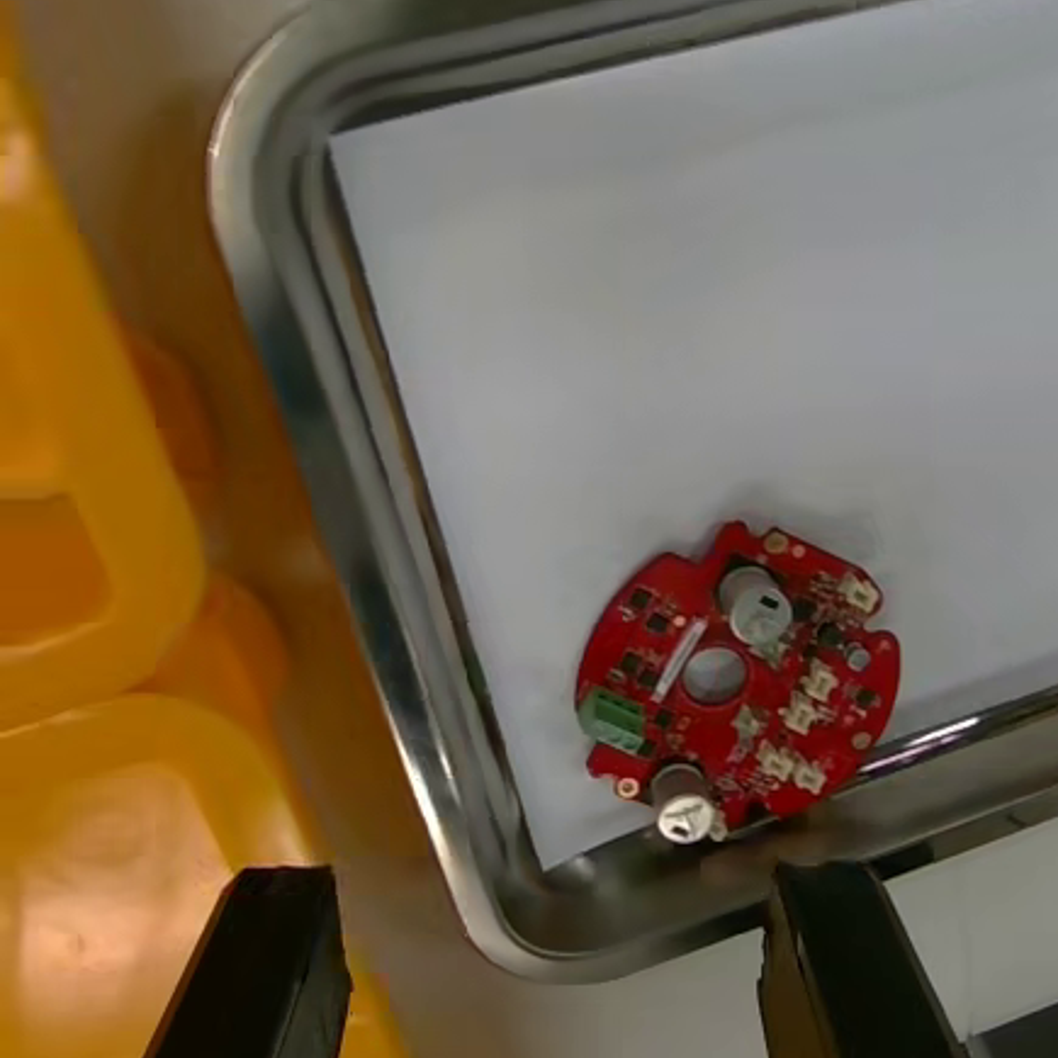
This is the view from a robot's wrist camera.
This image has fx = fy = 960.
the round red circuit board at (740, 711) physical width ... 8.6 centimeters.
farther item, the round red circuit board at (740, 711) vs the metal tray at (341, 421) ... The round red circuit board.
